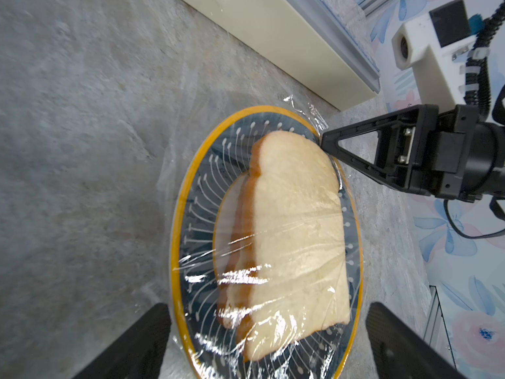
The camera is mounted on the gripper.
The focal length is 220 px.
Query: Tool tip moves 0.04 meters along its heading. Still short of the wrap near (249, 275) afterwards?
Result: no
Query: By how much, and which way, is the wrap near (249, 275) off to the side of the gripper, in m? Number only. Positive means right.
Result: -0.011
